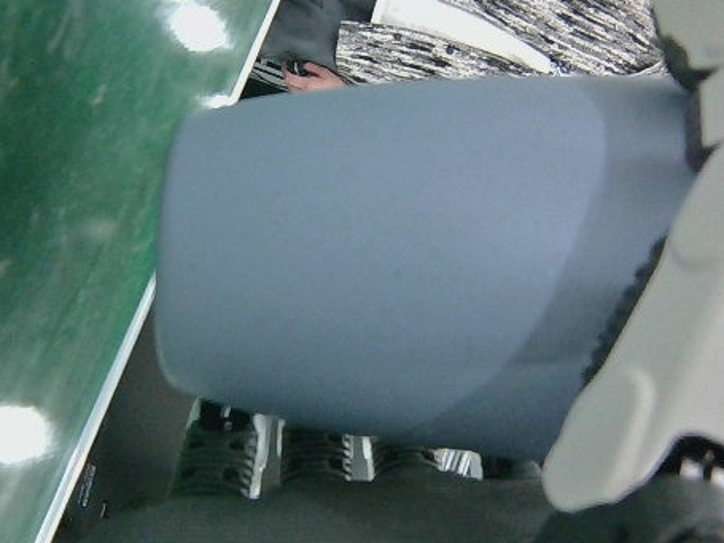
Question: How far do you reckon the spot at pixel <476, 250> is from the spot at pixel <190, 446>, in mm? Use a full sentence.
Answer: Taking depth into account, the spot at pixel <476, 250> and the spot at pixel <190, 446> are 87 mm apart.

Question: Locate the cup and estimate the distance from the camera (mm).
Answer: <404, 281>, 107 mm

